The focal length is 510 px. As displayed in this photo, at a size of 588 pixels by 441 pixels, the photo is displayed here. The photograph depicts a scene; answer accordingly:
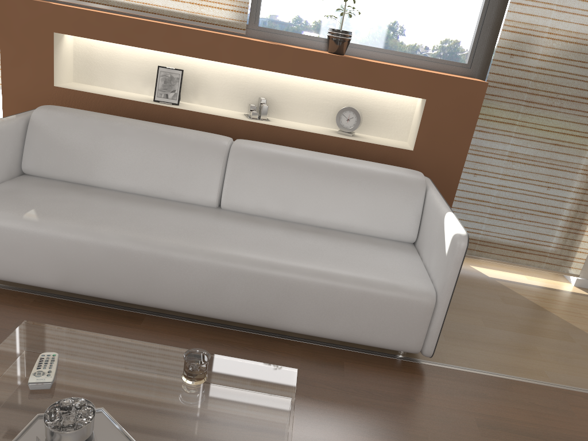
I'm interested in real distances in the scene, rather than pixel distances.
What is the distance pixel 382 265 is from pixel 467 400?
0.66 meters

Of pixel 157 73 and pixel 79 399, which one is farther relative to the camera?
pixel 157 73

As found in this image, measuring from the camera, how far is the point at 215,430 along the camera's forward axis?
135 cm

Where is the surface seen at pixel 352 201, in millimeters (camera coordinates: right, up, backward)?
(302, 100, -2635)

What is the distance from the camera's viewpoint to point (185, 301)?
2.22 meters

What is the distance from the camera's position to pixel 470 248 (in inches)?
135

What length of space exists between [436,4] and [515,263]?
176cm

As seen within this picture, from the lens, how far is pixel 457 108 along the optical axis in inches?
119

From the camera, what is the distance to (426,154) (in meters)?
3.13

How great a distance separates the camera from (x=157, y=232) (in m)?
2.24

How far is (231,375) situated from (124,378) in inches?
12.3

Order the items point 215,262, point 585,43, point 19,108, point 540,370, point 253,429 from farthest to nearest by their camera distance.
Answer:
1. point 19,108
2. point 585,43
3. point 540,370
4. point 215,262
5. point 253,429

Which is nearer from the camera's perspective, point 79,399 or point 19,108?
point 79,399

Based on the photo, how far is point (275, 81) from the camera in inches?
129

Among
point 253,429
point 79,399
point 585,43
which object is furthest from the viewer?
point 585,43

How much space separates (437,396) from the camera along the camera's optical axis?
2.12 m

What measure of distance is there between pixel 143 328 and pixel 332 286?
33.0 inches

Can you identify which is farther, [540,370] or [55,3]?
[55,3]

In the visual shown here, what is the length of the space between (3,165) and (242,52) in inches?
55.9

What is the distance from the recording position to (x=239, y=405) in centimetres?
146

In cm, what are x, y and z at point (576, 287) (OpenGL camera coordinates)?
(192, -45, -346)

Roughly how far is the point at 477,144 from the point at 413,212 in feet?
2.83

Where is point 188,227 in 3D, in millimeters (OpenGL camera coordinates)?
(-489, -33, -2351)
